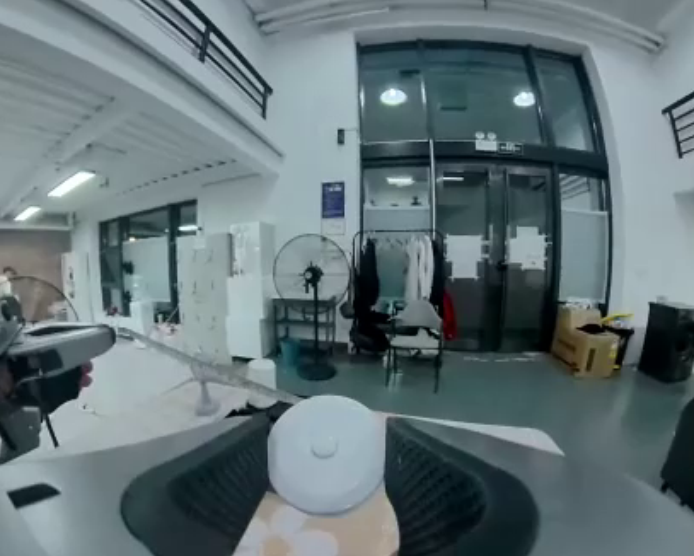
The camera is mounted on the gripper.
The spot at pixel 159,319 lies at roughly 396.1 cm from the camera.
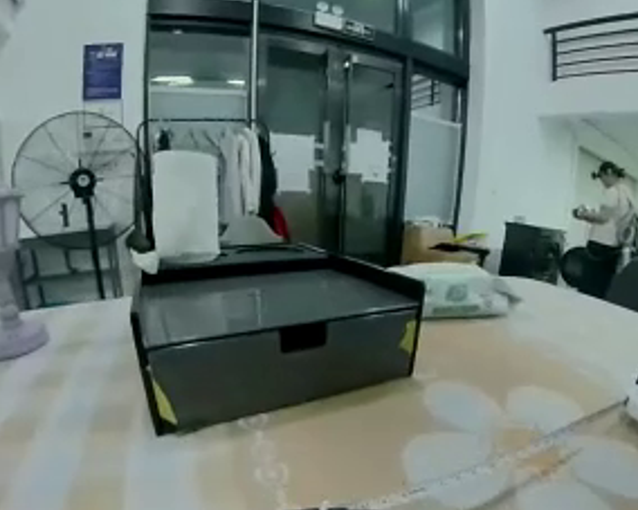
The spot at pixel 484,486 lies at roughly 14.0 cm from the camera.
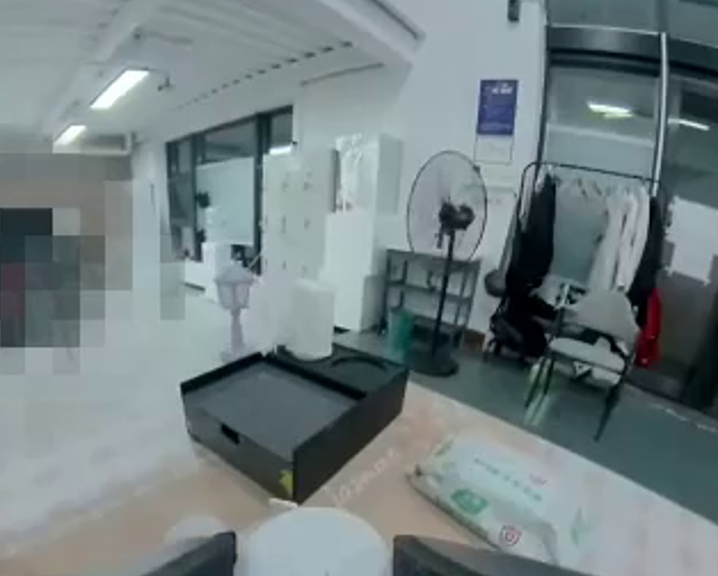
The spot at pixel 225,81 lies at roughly 392.1 cm from the camera.
